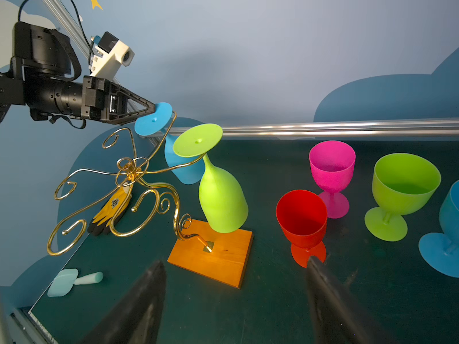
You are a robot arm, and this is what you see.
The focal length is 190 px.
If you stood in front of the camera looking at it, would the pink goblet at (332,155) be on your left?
yes
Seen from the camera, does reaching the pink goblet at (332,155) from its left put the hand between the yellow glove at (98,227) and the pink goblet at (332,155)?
yes
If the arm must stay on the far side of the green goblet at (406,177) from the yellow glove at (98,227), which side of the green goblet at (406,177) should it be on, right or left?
right
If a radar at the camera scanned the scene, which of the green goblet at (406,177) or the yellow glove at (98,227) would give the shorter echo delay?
the green goblet
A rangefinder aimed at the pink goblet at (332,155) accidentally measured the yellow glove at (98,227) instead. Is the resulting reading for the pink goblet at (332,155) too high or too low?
too high
